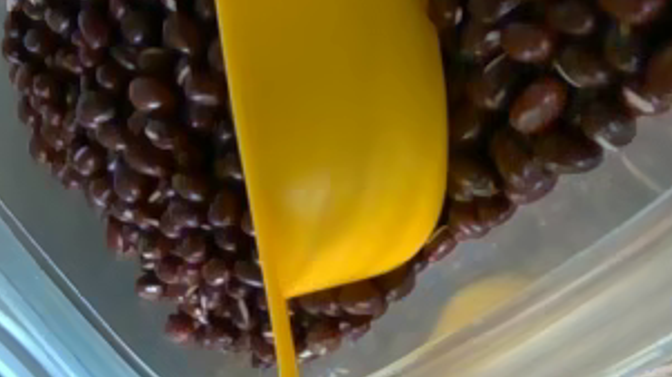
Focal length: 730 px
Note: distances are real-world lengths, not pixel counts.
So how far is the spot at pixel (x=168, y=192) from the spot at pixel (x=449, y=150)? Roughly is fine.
5 cm
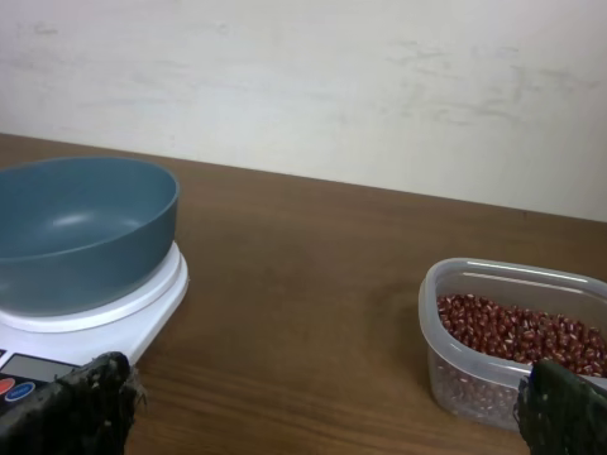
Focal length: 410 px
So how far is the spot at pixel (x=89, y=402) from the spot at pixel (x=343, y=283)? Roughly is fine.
34 cm
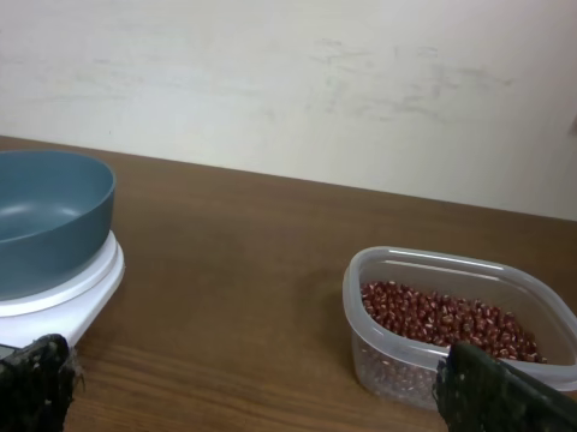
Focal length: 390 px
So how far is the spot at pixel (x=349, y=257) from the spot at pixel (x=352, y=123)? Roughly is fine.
23 cm
